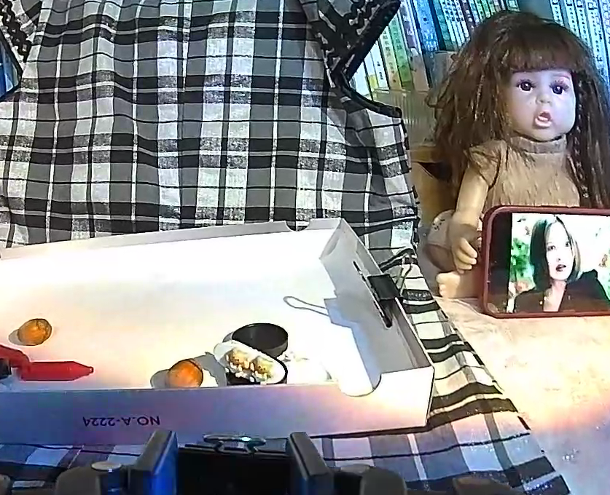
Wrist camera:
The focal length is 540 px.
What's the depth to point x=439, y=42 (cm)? ~54.0 cm
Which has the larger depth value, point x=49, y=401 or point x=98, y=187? point x=98, y=187
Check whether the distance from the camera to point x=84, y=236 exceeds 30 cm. yes
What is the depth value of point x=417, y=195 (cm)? ~50.0 cm
